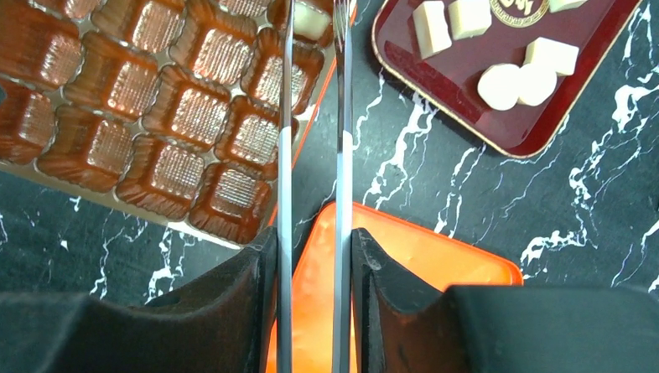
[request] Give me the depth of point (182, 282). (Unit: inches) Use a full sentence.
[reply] Point (182, 282) has a depth from the camera of 11.1 in.
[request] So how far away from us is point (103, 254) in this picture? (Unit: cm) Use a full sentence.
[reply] From the lens, point (103, 254) is about 27.4 cm away.
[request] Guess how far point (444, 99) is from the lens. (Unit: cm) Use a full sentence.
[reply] The range from the camera to point (444, 99) is 28.9 cm.
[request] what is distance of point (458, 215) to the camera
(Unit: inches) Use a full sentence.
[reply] The estimated depth of point (458, 215) from the camera is 12.0 in.
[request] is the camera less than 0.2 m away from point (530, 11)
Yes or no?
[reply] no
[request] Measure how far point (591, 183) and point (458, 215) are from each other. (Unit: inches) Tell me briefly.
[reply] Straight-line distance, point (591, 183) to point (458, 215): 5.0 in.
